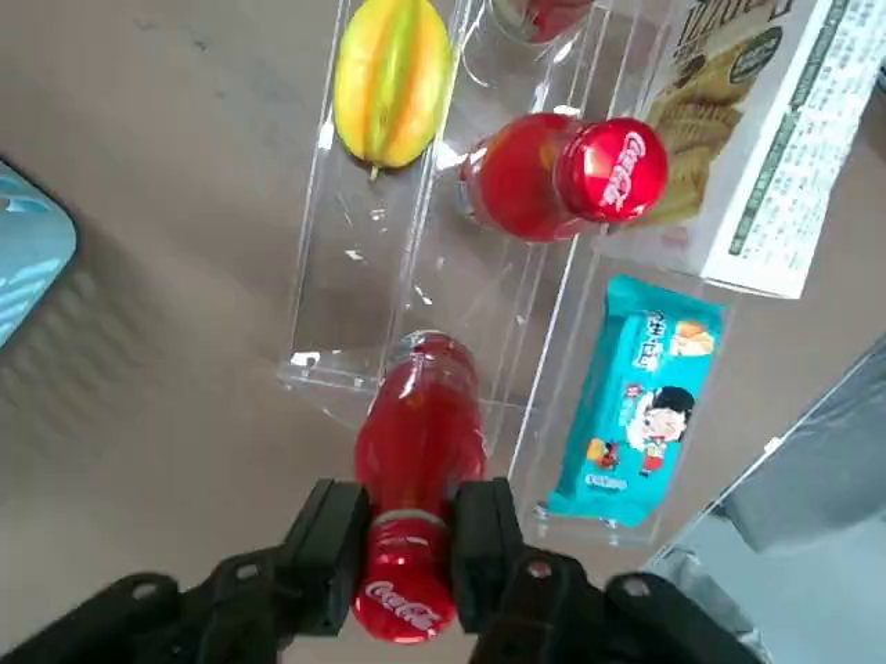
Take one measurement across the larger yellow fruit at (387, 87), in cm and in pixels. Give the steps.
Actual size ≈ 7.1 cm
Edges: (334, 87), (449, 87)
Size in the image = 449 - 334 = 115 px
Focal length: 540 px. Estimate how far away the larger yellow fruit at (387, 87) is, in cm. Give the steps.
Depth = focal length × actual size / size in the image = 540 × 7.1 / 115 = 33.3 cm
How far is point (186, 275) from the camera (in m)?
0.390
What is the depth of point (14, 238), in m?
0.300
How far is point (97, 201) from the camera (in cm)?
37.1
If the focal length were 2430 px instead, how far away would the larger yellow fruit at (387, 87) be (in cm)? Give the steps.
Depth = focal length × actual size / size in the image = 2430 × 7.1 / 115 = 150.0 cm
